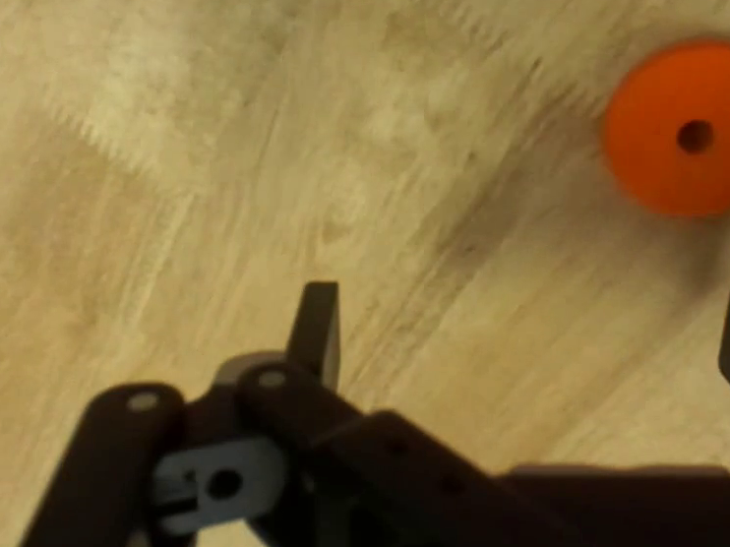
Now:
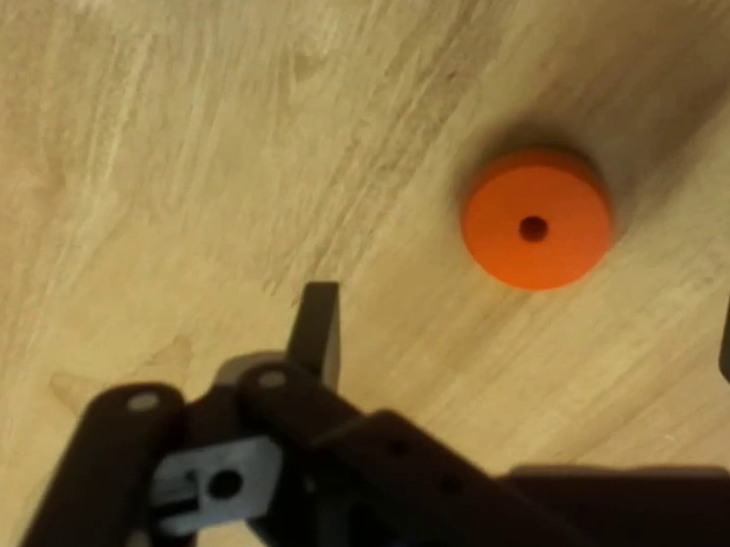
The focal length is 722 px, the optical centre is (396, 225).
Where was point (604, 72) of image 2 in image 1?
[613, 255]
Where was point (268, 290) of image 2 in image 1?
hidden
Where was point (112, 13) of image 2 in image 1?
[159, 174]
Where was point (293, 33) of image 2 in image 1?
[324, 203]
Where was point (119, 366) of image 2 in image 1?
hidden
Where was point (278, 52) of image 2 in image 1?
[309, 218]
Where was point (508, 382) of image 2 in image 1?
hidden
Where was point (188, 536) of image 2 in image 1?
on the gripper
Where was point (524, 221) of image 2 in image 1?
hidden
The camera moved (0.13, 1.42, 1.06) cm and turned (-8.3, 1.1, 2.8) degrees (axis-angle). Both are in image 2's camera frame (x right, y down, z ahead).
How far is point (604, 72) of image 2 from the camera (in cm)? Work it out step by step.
In image 1: (613, 255)
Lens distortion: small
Without the rotation = (613, 255) rotated by (8.3, -1.1, -2.8) degrees = (598, 140)
Parallax in y = 140 - 72 = 68 px
Pixels from centre = 140 - 225 = -85 px
Depth = (focal length * move down - pixels from centre * move ahead) / parallax = (722 * 1.42 - (-85) * 1.06) / 68 = (1025.24 - (-90.1)) / 68 = 1115.34 / 68 = 16.4 cm
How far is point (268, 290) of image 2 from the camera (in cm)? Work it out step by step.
In image 1: hidden, so can't triangulate
Depth by eye: about 21.6 cm
